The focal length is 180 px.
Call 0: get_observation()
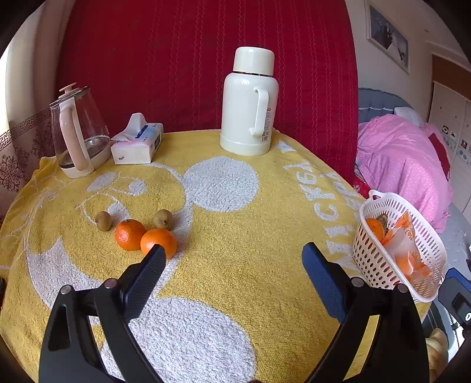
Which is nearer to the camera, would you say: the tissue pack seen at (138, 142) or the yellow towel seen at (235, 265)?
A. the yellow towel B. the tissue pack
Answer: A
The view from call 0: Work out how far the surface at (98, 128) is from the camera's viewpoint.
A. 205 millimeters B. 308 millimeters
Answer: B
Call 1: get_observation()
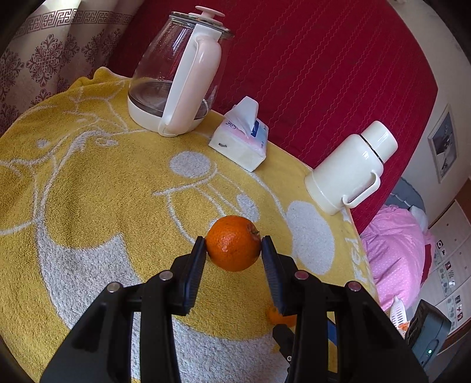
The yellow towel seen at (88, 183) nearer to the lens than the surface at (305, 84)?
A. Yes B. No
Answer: A
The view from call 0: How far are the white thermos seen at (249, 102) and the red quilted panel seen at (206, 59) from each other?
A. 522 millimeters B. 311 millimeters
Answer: A
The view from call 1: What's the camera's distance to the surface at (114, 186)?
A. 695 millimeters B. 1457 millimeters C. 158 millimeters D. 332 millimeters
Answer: C
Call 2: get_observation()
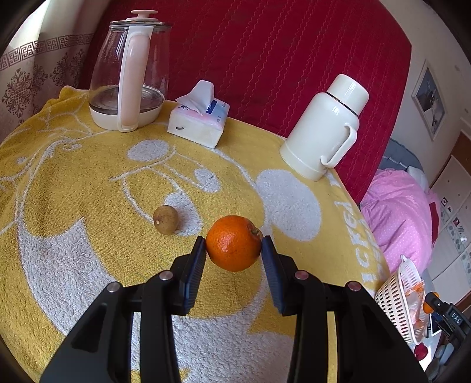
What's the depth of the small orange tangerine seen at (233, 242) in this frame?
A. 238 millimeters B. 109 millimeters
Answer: B
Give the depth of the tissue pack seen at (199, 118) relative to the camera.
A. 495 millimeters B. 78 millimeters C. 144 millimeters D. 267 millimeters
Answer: D
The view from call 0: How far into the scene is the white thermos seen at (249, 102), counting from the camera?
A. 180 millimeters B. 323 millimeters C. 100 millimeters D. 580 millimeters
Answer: B
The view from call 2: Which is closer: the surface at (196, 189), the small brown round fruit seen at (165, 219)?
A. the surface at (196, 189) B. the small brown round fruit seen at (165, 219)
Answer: B
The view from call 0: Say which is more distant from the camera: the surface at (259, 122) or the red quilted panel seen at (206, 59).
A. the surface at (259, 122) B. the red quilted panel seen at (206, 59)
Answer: B
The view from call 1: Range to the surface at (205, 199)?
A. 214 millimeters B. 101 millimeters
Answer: A
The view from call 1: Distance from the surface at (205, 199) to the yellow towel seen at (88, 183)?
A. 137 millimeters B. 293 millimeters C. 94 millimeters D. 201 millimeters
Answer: A
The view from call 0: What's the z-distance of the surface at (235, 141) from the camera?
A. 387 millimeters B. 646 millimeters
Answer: A
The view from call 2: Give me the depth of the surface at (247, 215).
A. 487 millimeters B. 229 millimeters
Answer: B
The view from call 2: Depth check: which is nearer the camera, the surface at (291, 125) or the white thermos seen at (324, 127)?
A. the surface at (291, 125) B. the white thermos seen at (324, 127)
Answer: B
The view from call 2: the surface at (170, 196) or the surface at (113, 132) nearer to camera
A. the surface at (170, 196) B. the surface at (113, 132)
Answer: A
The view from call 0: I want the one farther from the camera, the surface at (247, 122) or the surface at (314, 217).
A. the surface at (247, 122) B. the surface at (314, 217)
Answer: A
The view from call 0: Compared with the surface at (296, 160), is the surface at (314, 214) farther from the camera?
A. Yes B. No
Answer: B
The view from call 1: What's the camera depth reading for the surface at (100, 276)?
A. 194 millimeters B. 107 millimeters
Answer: B
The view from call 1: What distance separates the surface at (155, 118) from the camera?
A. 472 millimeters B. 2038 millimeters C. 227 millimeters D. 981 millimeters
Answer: C
